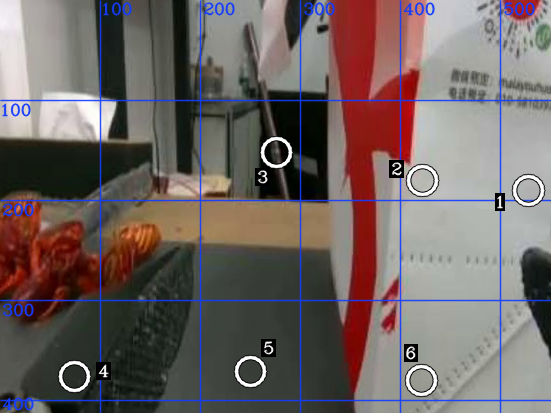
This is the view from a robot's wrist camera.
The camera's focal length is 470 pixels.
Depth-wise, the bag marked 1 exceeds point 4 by 130 mm.
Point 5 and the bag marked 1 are 222 mm apart.
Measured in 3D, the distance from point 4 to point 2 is 172 mm.
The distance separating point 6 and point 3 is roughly 2532 mm.
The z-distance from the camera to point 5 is 356 mm.
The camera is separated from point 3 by 2745 mm.
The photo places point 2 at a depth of 218 mm.
